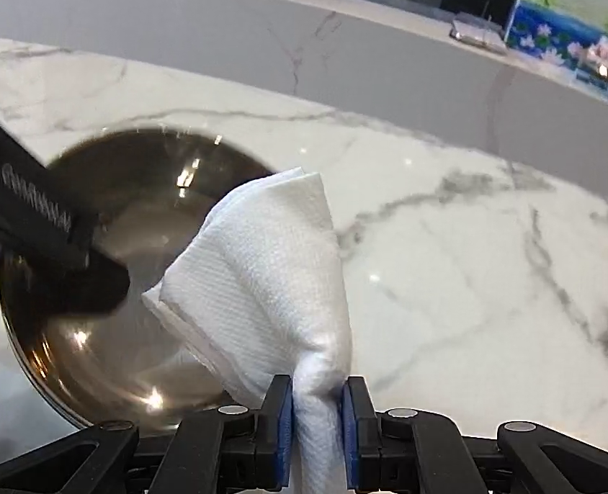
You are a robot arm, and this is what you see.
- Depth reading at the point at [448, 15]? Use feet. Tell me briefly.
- It's about 4.8 ft away.
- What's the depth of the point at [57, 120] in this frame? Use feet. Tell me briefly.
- Estimated at 1.4 ft.
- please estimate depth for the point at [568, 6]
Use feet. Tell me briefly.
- It's 4.3 ft away.
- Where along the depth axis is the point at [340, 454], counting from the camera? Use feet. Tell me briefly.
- It's roughly 0.4 ft from the lens.
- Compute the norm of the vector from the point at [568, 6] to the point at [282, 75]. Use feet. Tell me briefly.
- My estimate is 2.8 ft.
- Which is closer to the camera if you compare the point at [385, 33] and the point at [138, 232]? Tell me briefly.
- The nearer one is the point at [138, 232].
